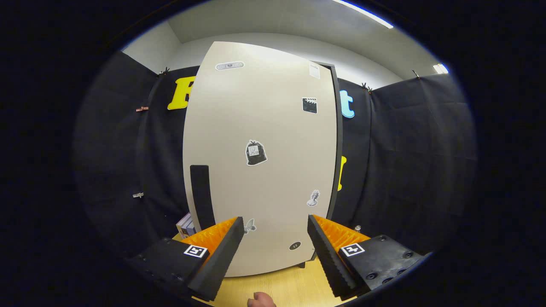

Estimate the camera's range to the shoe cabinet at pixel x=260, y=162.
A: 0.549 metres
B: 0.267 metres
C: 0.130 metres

B

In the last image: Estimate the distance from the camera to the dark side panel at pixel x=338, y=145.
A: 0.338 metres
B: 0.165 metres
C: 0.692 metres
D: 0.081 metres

A

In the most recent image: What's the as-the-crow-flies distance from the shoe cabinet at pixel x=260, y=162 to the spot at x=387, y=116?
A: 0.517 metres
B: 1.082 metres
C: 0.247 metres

B

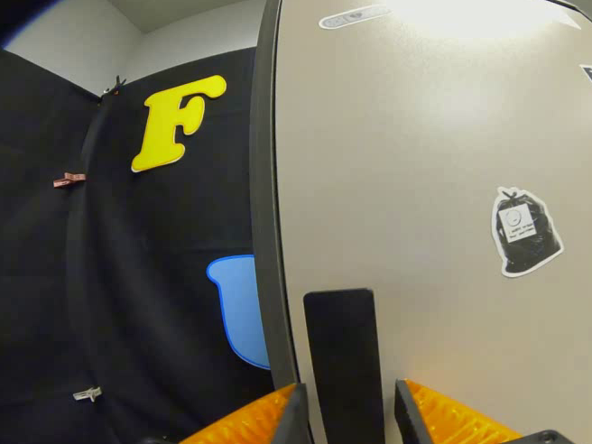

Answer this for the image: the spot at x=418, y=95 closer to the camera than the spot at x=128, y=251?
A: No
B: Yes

B

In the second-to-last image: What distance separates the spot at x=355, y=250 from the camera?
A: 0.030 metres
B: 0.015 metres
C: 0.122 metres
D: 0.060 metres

D

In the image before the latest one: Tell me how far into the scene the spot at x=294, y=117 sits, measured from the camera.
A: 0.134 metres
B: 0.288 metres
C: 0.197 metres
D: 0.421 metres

B

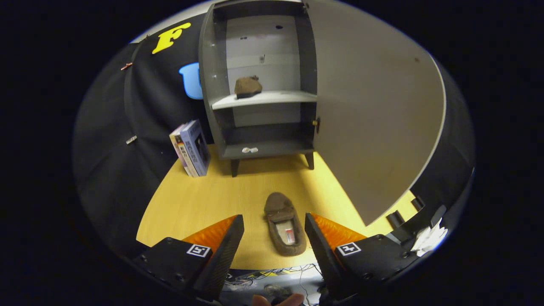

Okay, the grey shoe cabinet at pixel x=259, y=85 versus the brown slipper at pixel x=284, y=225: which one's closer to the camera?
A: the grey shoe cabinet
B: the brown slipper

B

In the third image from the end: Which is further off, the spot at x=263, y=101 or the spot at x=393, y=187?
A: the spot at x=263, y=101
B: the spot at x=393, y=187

B

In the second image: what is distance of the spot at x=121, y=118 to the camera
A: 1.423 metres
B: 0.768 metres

B

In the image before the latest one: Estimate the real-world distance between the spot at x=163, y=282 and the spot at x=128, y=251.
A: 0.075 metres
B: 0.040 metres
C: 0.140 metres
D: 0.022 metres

C

